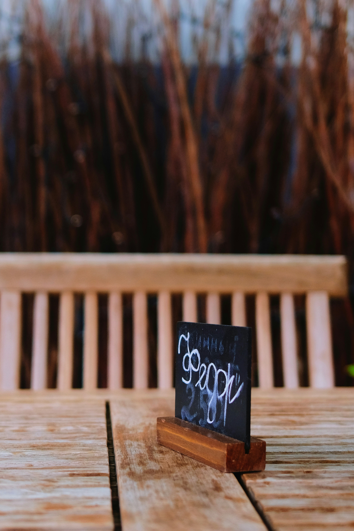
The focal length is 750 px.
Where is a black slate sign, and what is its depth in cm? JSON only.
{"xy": [215, 377], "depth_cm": 64.8}
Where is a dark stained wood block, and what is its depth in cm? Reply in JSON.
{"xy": [210, 445], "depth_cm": 62.1}
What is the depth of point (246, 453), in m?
0.608
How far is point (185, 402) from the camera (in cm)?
69.2
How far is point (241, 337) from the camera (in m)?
0.615
